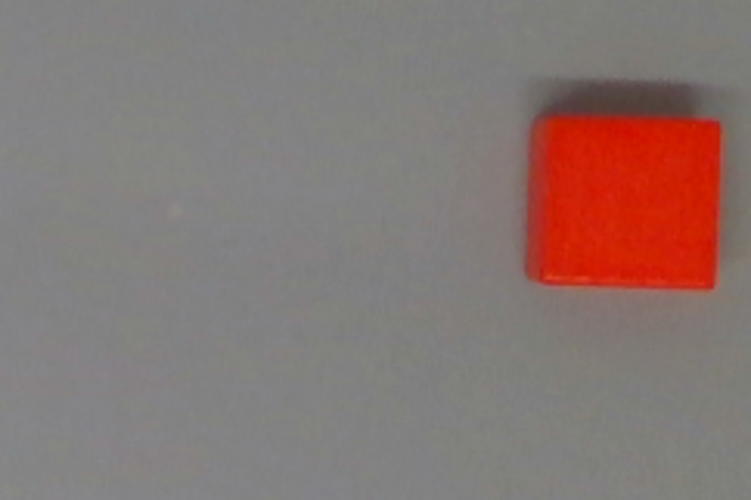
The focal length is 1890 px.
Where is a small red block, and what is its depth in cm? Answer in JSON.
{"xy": [622, 184], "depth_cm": 49.0}
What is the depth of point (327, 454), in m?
0.508
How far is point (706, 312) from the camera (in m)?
0.507
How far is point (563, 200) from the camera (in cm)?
49.0
